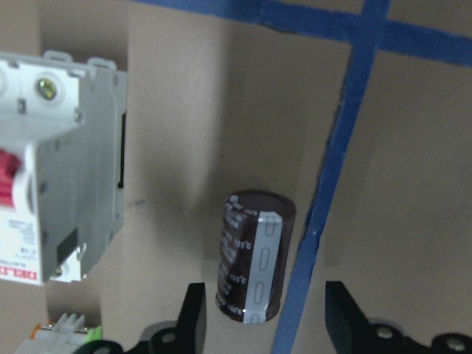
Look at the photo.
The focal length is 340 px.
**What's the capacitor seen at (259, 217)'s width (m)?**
0.027 metres

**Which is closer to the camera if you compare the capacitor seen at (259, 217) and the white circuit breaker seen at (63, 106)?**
The white circuit breaker

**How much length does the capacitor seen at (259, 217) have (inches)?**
2.2 inches

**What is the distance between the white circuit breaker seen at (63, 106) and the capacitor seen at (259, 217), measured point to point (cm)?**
7.7 centimetres

